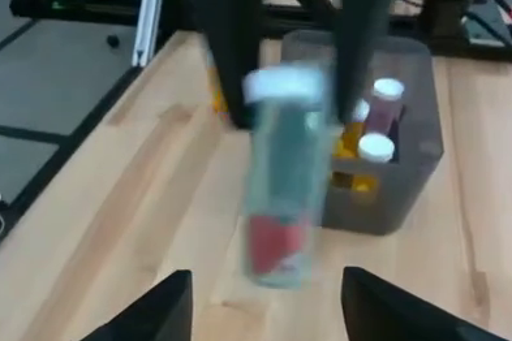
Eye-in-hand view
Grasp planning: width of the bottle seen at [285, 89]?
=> The width of the bottle seen at [285, 89] is 21 mm.
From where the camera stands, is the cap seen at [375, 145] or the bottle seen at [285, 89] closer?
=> For the cap seen at [375, 145] versus the bottle seen at [285, 89], closer to the camera is the bottle.
